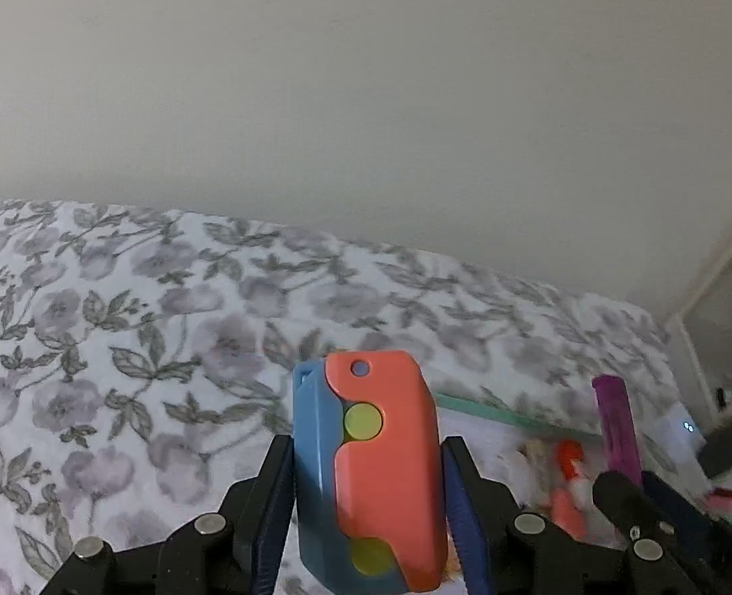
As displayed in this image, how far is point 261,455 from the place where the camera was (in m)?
0.301

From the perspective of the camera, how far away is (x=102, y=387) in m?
0.311

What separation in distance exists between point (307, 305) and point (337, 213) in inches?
5.62

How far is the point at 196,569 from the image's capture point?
58mm

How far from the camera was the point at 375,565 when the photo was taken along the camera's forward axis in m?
0.090

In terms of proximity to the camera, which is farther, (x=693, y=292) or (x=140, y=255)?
(x=693, y=292)

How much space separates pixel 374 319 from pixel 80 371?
300mm

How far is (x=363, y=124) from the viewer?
16.95 inches

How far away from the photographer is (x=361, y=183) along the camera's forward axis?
0.476m

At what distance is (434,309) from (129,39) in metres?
0.490

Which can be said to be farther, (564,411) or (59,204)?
(59,204)

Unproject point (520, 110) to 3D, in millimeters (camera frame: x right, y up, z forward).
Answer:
(168, 210, 398)

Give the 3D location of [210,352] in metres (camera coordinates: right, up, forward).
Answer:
(-0.143, -0.048, 0.358)

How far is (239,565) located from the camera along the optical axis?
65 mm

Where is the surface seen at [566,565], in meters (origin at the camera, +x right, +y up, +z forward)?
(0.038, -0.049, 0.058)

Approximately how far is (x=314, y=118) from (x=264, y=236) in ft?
0.496

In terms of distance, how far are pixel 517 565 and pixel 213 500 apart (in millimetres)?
269

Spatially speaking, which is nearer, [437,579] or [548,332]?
[437,579]

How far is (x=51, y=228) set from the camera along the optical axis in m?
0.440

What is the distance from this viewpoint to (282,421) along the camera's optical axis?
32.6 centimetres

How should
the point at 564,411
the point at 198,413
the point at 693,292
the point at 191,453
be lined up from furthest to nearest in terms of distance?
the point at 693,292 → the point at 564,411 → the point at 198,413 → the point at 191,453

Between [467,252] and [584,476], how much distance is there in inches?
12.40

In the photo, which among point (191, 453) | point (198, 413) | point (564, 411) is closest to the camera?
point (191, 453)
